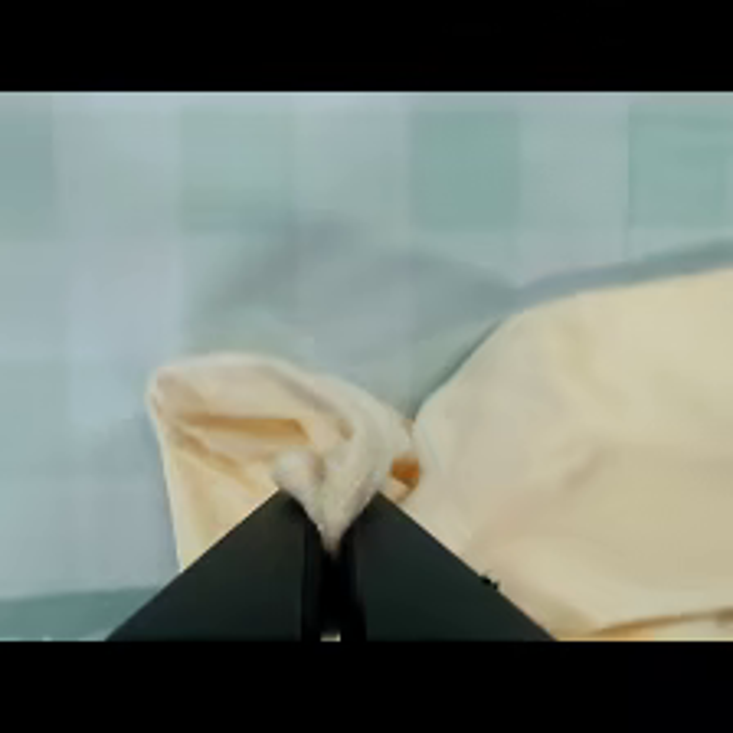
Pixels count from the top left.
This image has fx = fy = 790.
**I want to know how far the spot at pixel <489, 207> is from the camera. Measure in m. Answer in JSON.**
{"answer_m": 0.274}

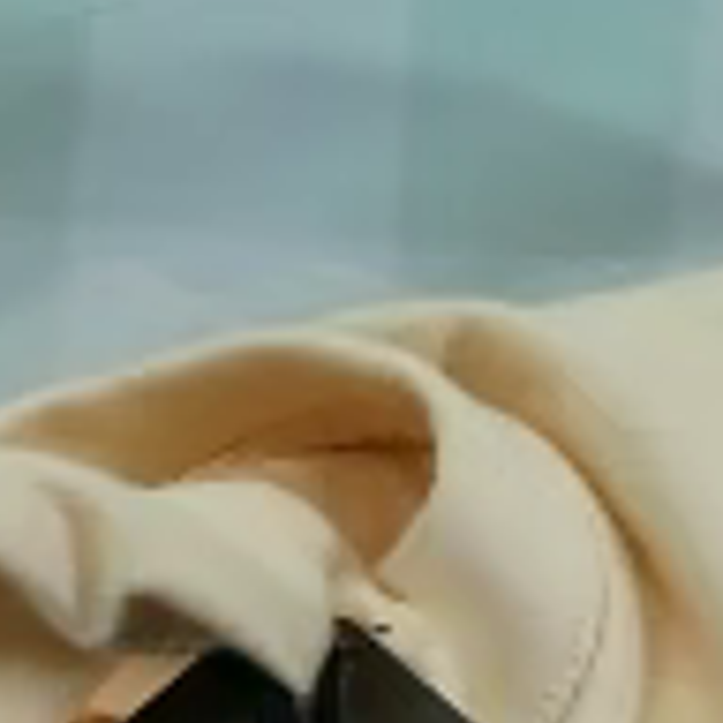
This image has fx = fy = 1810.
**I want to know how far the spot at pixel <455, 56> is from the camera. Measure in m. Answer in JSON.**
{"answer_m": 0.210}

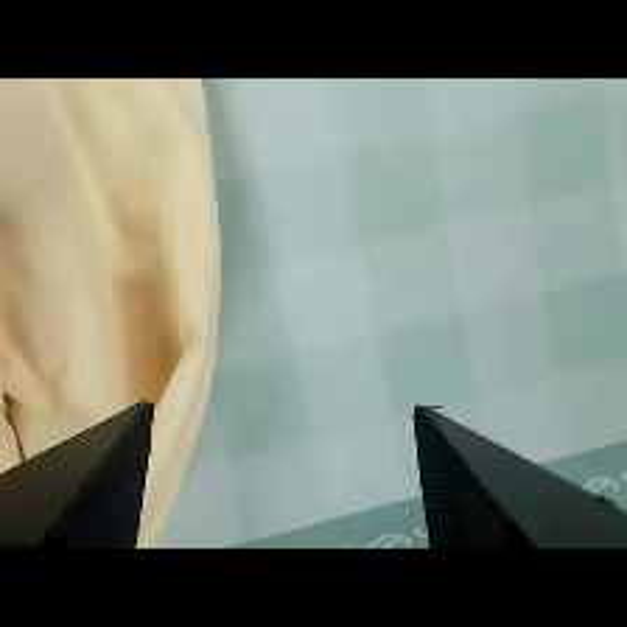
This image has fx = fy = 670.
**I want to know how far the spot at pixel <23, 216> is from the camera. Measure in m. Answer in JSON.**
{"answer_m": 0.273}

